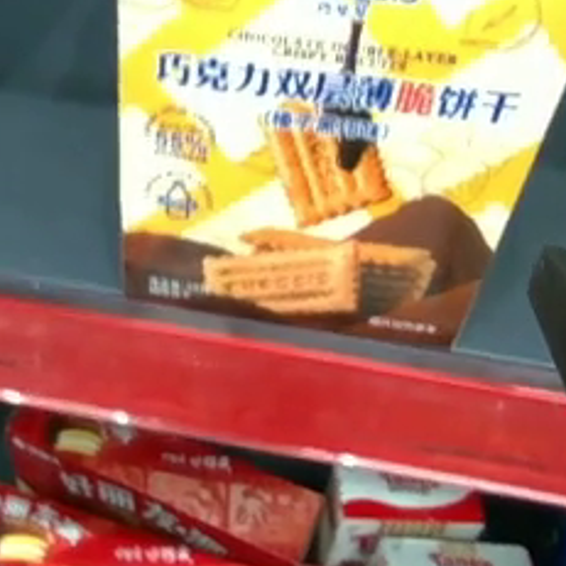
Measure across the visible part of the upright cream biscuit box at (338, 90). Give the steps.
Actual size ~ 11.0 cm
Endpoints: (118, 67), (554, 113)
Size in the image = sqrt((554 - 118)**2 + (113 - 67)**2) = 438 px
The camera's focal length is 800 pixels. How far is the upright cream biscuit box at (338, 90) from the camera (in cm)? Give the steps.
Distance from the camera = focal length * actual size / size in the image = 800 * 11.0 / 438 = 20.1 cm
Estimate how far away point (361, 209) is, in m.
0.23
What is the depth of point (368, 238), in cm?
23.5
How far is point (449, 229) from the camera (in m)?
0.23
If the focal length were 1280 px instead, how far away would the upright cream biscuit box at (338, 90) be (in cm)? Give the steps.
Distance from the camera = focal length * actual size / size in the image = 1280 * 11.0 / 438 = 32.1 cm
